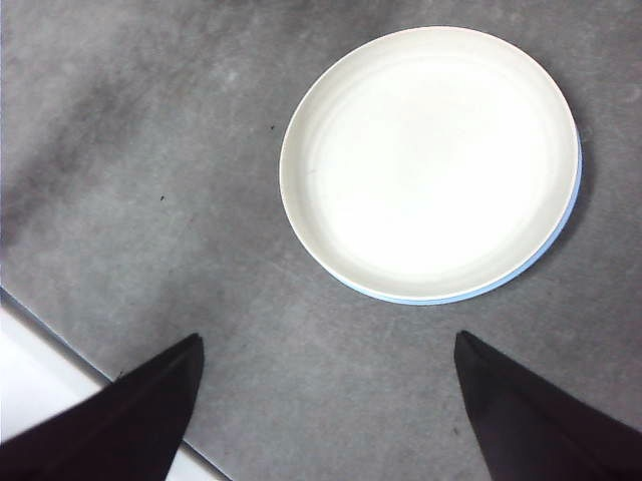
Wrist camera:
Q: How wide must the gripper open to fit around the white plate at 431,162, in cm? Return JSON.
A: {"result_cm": 20.5}
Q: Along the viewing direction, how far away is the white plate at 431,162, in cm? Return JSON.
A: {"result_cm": 34.1}
